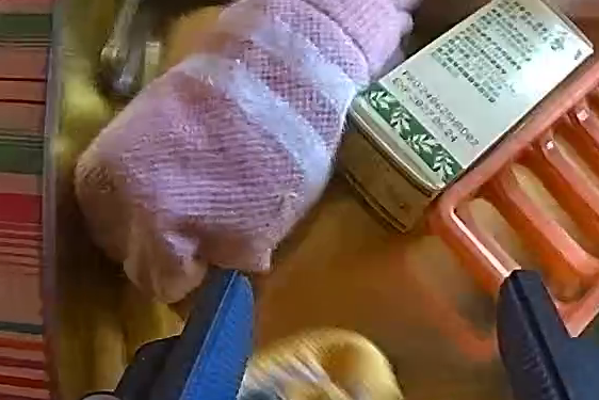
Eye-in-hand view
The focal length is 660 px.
Q: For the part of the gold container @ 91,46 to be deleted by the crop, which half of the frame should be trimmed off, right or left?
A: Left.
Q: Scanning sideways across the image, starting from which edge, left or right, would the green-print box @ 462,92 turn up later?
A: Left.
Q: Rotating the image by a half turn, which half holds the green-print box @ 462,92, left or right?
A: Left.
